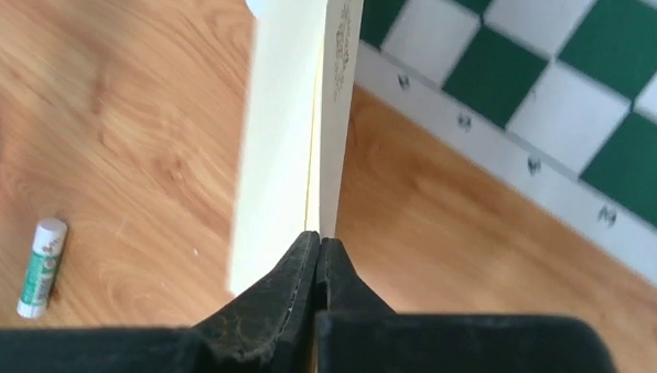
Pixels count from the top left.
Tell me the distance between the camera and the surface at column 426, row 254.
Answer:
About 23.9 centimetres
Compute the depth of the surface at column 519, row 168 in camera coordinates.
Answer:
About 21.4 centimetres
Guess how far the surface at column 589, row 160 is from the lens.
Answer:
About 20.0 centimetres
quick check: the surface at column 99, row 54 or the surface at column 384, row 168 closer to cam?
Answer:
The surface at column 384, row 168
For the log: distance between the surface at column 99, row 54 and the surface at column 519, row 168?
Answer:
About 29.5 centimetres
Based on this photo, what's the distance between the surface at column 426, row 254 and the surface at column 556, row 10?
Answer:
About 12.7 centimetres
